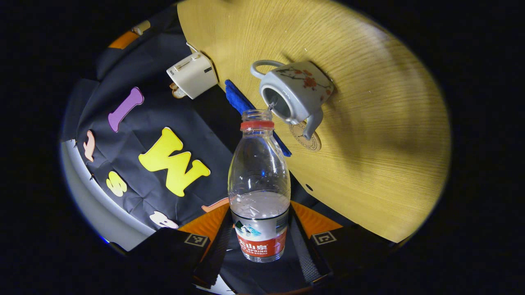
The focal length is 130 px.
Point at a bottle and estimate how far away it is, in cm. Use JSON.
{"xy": [259, 175], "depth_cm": 9.0}
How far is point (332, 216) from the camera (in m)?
0.636
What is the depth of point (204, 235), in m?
0.066
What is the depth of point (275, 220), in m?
0.088
